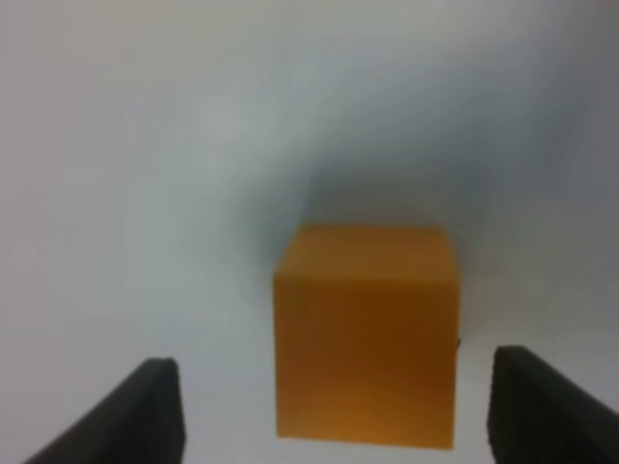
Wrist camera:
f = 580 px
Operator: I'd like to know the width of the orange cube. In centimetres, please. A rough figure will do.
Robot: 4 cm
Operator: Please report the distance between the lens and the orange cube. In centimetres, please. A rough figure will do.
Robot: 12 cm
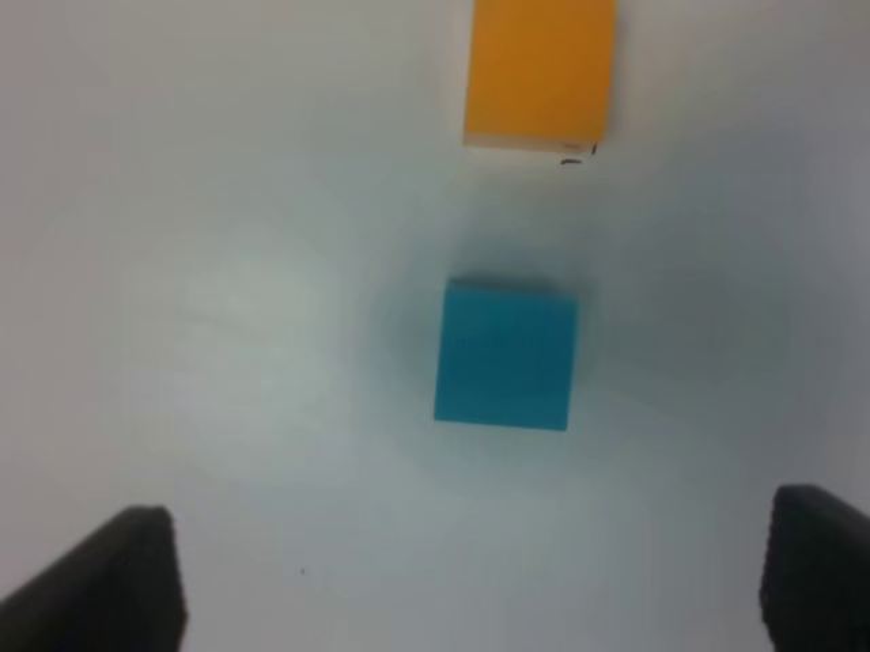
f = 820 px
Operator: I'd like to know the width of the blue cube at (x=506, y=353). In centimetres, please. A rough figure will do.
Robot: 4 cm
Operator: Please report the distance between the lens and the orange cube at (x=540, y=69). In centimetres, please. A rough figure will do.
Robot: 23 cm
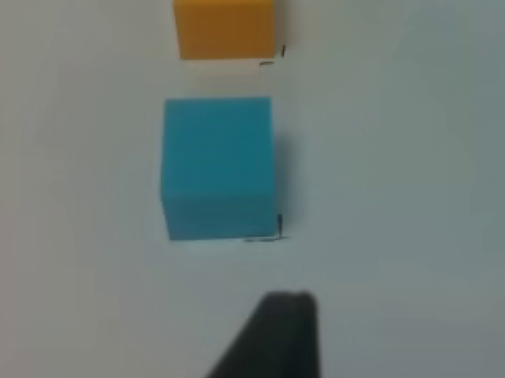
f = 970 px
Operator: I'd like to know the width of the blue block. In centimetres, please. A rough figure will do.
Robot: 4 cm
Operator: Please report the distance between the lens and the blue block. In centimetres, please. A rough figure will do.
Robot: 35 cm
